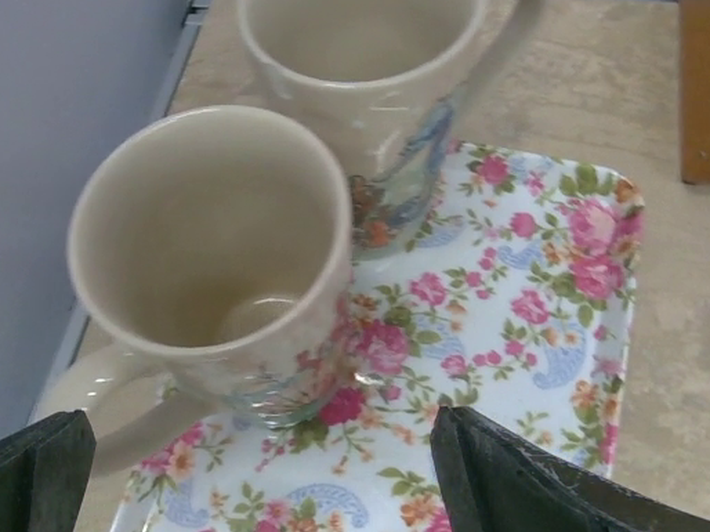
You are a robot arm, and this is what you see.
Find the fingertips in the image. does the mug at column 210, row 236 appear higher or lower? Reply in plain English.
The mug at column 210, row 236 is higher in the image.
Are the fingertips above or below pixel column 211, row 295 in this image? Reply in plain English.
In the image, the fingertips are below pixel column 211, row 295.
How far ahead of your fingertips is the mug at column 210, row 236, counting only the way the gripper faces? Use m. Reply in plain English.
In the gripper's forward direction, the gap from the tips to the mug at column 210, row 236 measures 0.114 m.
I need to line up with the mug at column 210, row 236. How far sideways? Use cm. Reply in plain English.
The horizontal offset in the image from the tool tip to the mug at column 210, row 236 is 2.8 cm left.
